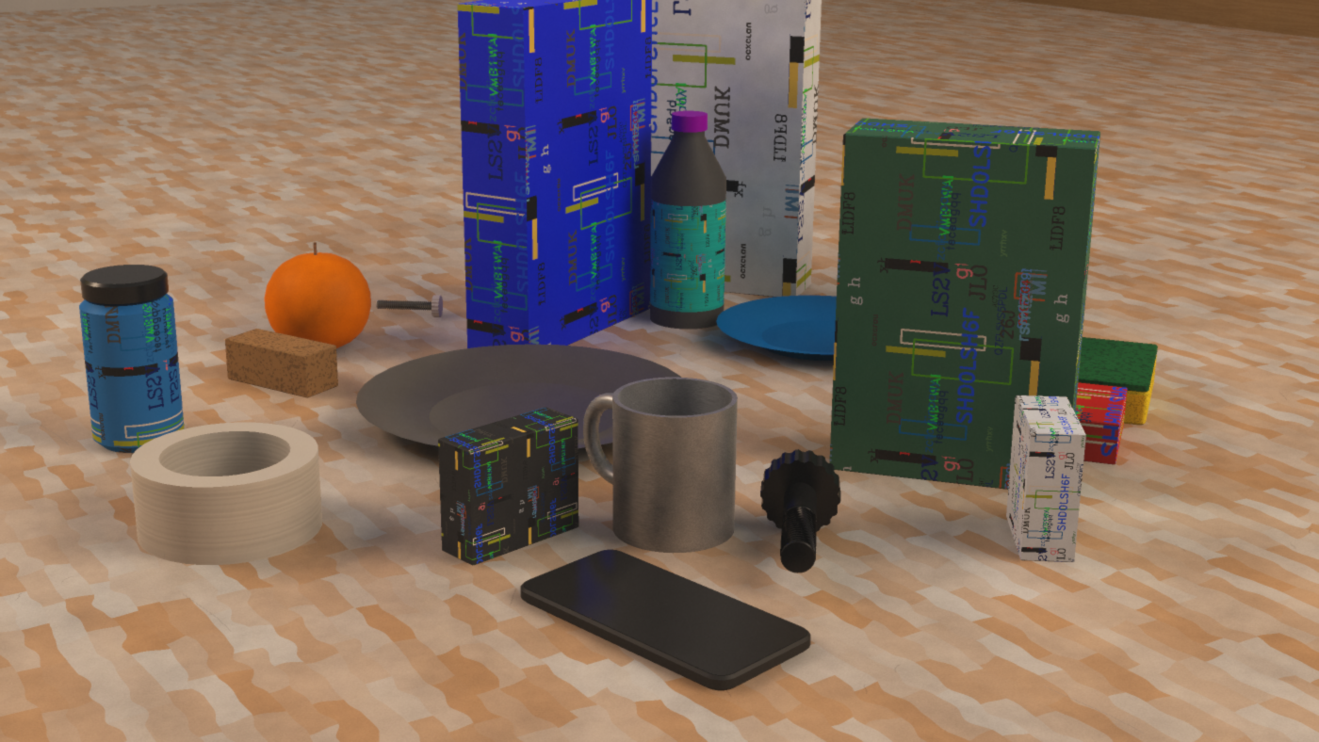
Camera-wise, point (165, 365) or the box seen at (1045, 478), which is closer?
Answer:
the box seen at (1045, 478)
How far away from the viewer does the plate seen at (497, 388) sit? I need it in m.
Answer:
1.250 m
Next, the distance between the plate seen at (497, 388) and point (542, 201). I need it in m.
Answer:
0.157 m
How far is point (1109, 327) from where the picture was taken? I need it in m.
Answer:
1.431 m
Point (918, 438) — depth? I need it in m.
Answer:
1.084 m
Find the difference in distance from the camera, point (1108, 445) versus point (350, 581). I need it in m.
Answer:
0.178 m
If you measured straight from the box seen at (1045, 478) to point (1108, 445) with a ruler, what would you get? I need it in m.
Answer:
0.181 m
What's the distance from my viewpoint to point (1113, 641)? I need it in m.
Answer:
0.876 m
